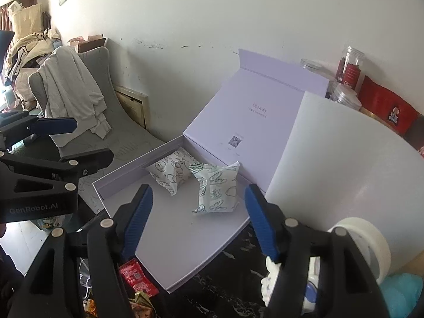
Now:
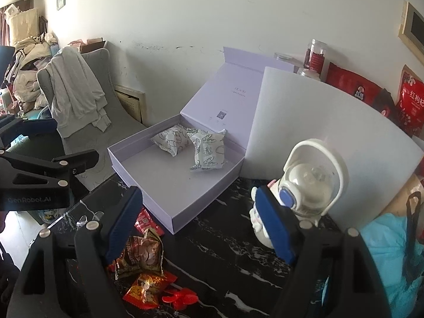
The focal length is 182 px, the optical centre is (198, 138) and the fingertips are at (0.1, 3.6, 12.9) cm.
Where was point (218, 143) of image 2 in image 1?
[229, 184]
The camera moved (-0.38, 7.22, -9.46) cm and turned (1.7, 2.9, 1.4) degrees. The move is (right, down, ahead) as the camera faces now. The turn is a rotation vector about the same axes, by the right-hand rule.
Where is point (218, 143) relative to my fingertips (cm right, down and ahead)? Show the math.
Same point in image 1: (229, 184)
Lens distortion: small
Corrected for the turn = (229, 184) rotated by (-1.7, -2.9, -1.4) degrees = (221, 189)
Disparity in y = 189 - 143 = 46 px
Pixels from centre = 189 - 138 = 51 px
Depth = (focal length * move down - pixels from centre * move ahead) / disparity = (182 * 7.22 - 51 * (-9.46)) / 46 = (1314.04 - (-482.46)) / 46 = 1796.5 / 46 = 39.1 cm
Right of the camera = (x - centre x) * depth / focal length = (218 - 198) * 39.1 / 182 = 4.3 cm
Down from the camera = (y - centre y) * depth / focal length = (143 - 138) * 39.1 / 182 = 1.1 cm
From the fingertips = (right, down, depth) - fingertips = (4.3, 1.1, 39.1) - (0.1, 3.6, 12.9) = (4.2, -2.5, 26.2) cm
If I closed now, would that point be between the fingertips? no
